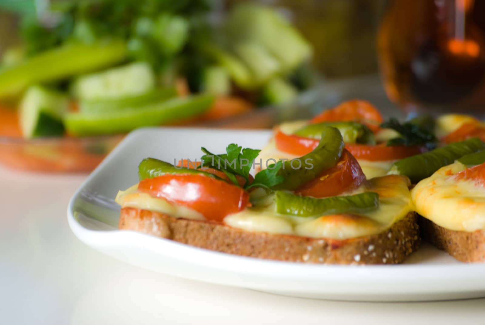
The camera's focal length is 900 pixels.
- From the image, estimate how long the yellow melted cheese near (293, 224) really is. Answer in cm. Round it.
- Maybe 10 cm.
- Along its longest axis, how long is the roasted green pepper near (325, 204) in cm? Round it.
- Around 4 cm long.
- What's the end-to-end length of the whole grain bread crust near (279, 244) in cm? Round it.
- 10 cm or so.
- Give an estimate of the overall length of the open-faced sandwich near (276, 205). Answer in cm. Round it.
- About 11 cm.
